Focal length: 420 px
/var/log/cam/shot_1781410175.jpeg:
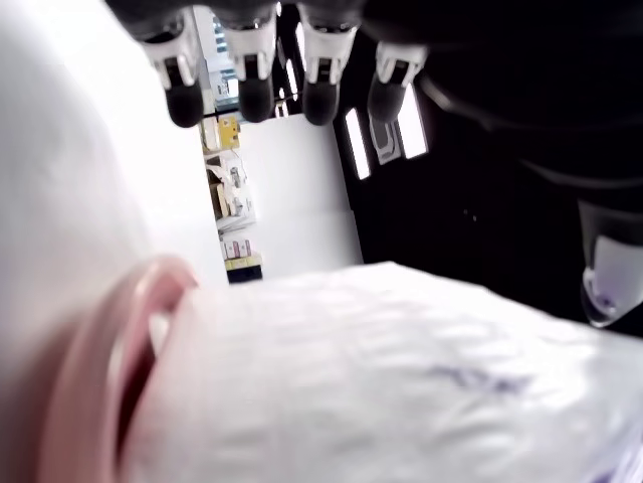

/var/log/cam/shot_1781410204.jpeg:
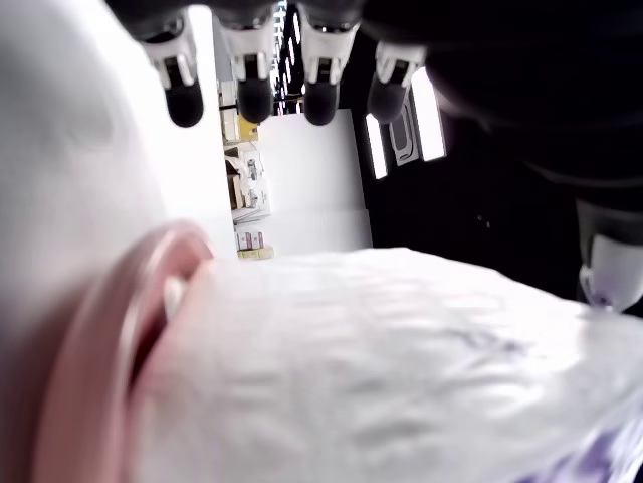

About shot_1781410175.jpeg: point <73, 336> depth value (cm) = 6
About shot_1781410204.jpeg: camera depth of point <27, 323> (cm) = 4
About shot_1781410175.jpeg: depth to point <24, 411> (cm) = 4
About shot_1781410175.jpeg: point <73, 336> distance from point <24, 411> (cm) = 2
